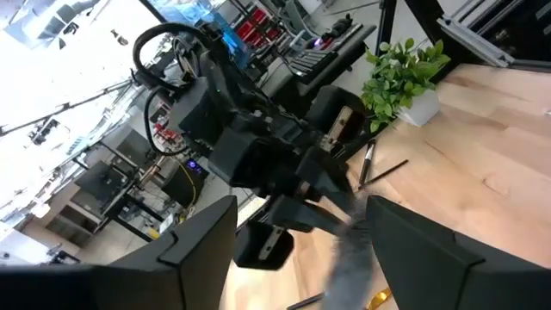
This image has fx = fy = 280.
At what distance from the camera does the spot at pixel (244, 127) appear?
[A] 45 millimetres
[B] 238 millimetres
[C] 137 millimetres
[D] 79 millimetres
B
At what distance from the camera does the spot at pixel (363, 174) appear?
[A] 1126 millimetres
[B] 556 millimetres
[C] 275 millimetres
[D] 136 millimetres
B
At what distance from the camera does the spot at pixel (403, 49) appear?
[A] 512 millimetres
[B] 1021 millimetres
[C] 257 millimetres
A
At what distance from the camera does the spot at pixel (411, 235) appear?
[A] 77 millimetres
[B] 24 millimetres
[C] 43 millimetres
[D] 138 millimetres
A
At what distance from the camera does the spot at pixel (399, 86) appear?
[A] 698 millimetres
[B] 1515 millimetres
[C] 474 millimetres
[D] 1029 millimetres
C
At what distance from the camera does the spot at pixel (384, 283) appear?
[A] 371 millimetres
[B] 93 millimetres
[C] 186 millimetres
A
